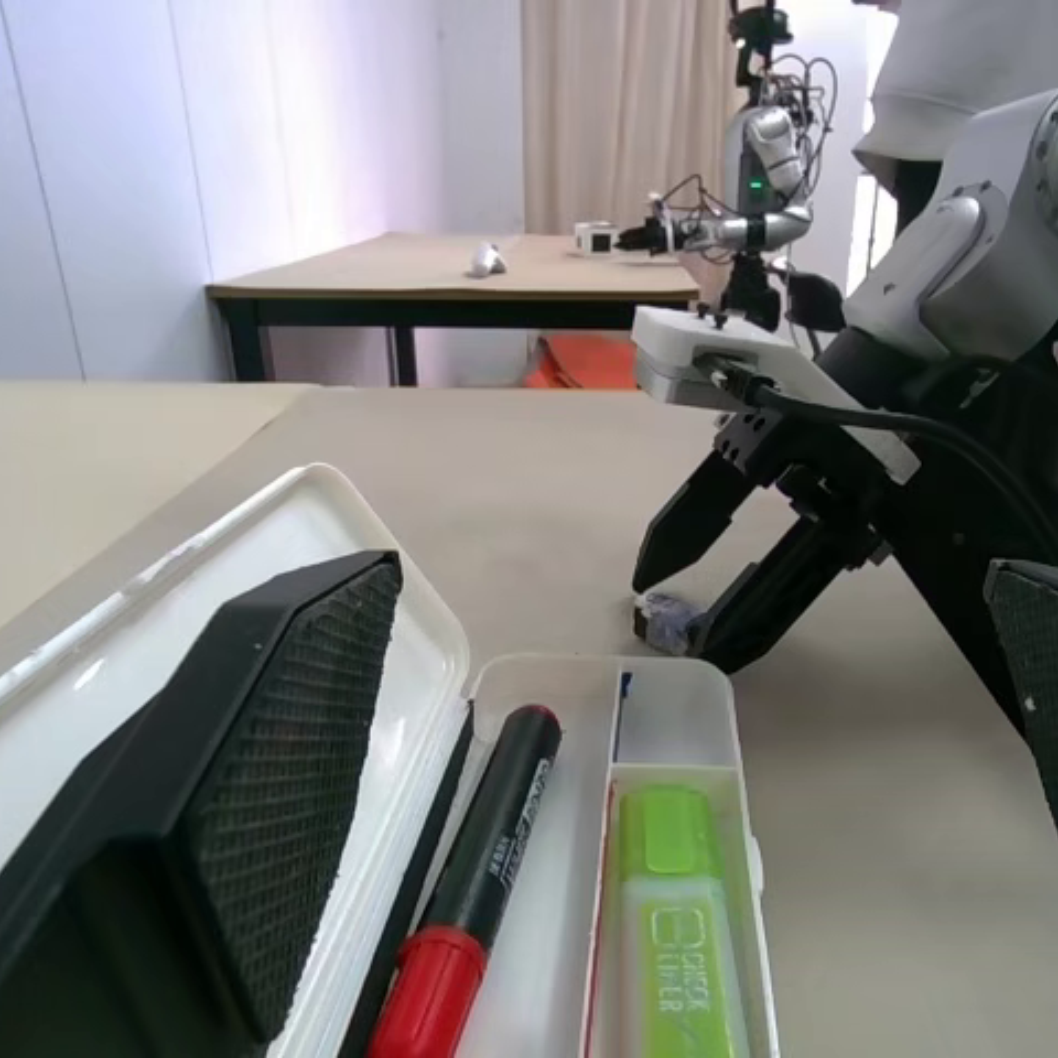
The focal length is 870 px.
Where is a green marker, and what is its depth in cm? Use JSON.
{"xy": [684, 1012], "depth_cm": 17.1}
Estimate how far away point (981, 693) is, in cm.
31.4
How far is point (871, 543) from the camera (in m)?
0.314
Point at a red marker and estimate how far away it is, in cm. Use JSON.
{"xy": [444, 957], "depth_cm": 18.4}
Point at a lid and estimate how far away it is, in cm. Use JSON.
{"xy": [16, 739], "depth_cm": 15.9}
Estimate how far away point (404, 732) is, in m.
0.252
